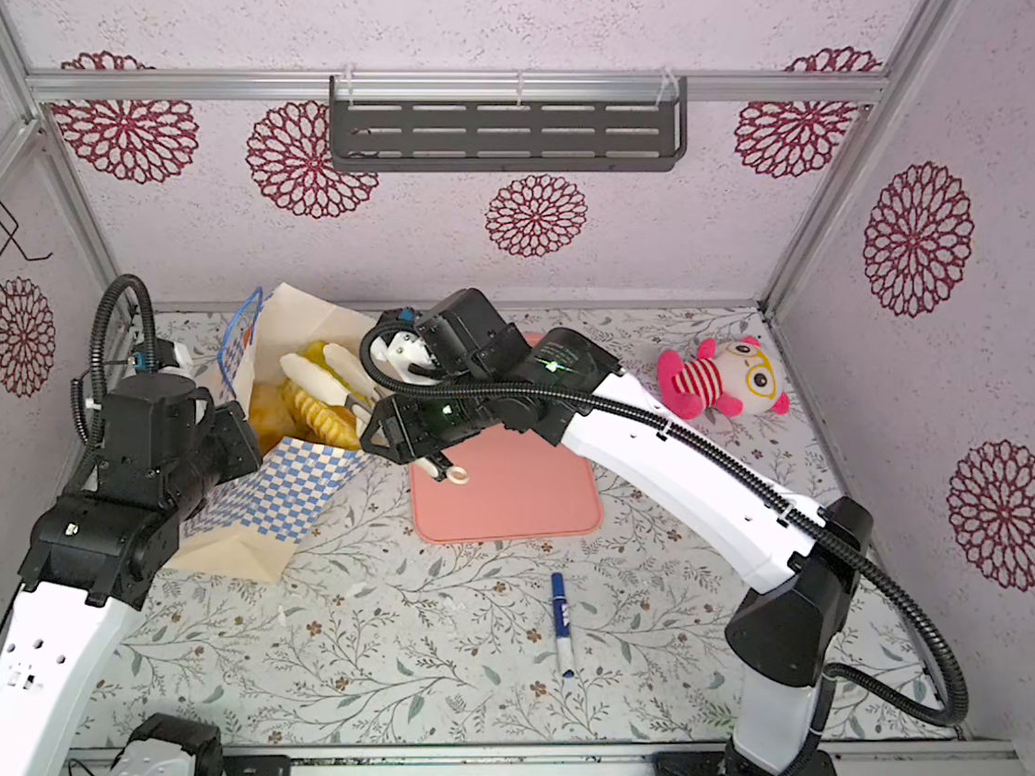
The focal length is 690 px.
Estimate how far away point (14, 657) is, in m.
0.427
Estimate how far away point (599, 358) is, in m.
0.536
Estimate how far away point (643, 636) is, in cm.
87.4
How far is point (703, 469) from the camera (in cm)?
48.6
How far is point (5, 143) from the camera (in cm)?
92.2
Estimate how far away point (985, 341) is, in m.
0.828
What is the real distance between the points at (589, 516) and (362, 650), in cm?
36.1
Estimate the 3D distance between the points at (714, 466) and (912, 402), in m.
0.662
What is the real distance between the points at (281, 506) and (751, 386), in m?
0.721
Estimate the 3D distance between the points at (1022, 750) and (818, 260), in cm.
72.8
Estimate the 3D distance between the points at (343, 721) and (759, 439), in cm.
73.5
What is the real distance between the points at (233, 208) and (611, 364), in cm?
79.2
